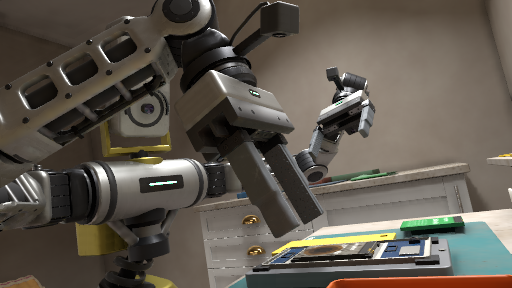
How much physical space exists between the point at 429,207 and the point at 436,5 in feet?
3.773

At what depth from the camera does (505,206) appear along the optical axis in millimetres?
1599

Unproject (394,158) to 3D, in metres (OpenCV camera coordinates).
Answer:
(0.764, 0.080, 1.840)

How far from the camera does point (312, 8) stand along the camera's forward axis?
2.101 m

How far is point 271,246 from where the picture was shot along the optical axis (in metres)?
1.544

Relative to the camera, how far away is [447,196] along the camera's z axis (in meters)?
1.213

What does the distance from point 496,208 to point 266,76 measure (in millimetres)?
1472

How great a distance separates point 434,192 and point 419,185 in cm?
5.5

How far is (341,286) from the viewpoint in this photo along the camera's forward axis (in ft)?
0.673

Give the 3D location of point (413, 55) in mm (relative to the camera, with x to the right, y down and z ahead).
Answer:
(858, -482, 1816)

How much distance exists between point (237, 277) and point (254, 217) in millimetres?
318

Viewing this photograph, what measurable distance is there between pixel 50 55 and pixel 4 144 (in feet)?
10.311

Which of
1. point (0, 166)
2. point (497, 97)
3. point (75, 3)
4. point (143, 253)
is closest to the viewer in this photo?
point (0, 166)

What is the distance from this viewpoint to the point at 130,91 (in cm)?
33.7

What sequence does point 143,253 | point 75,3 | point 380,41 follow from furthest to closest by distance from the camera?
1. point 75,3
2. point 380,41
3. point 143,253

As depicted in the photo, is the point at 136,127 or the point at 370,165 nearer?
the point at 136,127

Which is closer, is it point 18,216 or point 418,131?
point 18,216

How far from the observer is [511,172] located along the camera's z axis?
5.229 ft

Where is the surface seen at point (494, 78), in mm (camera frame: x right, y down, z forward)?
(1173, -322, 1640)

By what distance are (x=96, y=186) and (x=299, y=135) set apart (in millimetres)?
1603

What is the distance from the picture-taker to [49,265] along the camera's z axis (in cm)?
252.2

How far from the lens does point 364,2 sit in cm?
195.1

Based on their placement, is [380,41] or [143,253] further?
[380,41]
